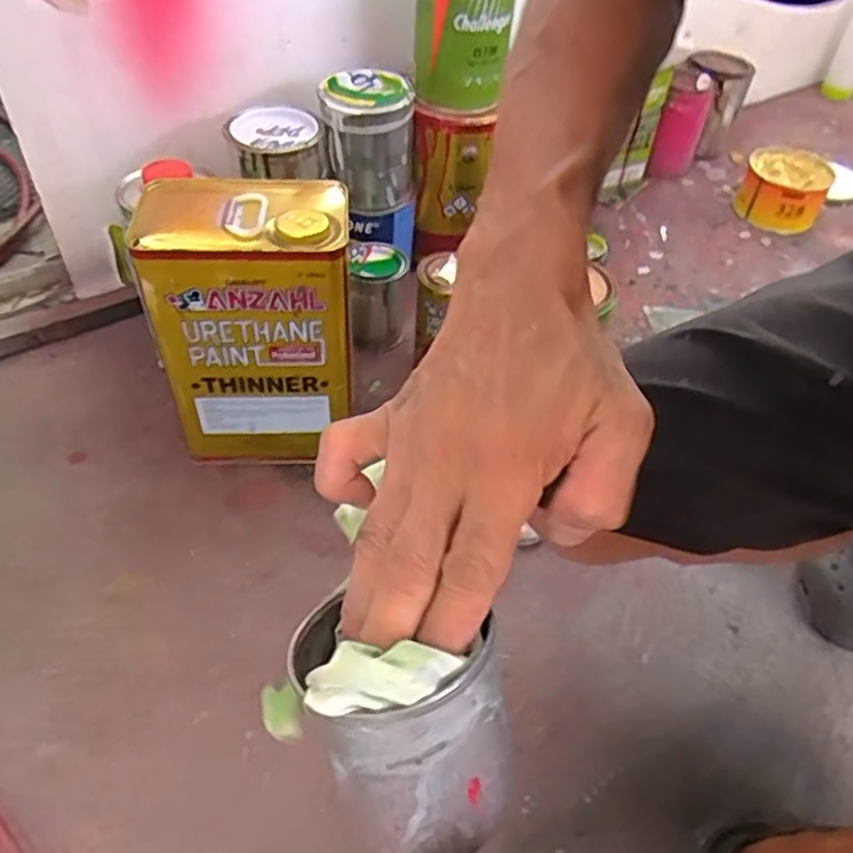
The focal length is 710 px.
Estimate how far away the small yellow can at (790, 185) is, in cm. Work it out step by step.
Edges: (798, 148), (767, 232)
Actual span ≈ 13.5 cm
Apparent span = √((798 − 767)² + (232 − 148)²) = 90 px
Distance = focal length × actual span ÷ apparent span = 710 × 13.5 ÷ 90 = 106.5 cm
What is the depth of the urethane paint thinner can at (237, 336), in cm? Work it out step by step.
Edges: (237, 178), (237, 460)
Actual span ≈ 25.8 cm
Apparent span = 460 − 178 = 282 px
Distance = focal length × actual span ÷ apparent span = 710 × 25.8 ÷ 282 = 65.0 cm
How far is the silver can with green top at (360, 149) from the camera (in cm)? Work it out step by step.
Edges: (361, 67), (381, 212)
Actual span ≈ 16.0 cm
Apparent span = √((381 − 361)² + (212 − 67)²) = 146 px
Distance = focal length × actual span ÷ apparent span = 710 × 16.0 ÷ 146 = 77.8 cm
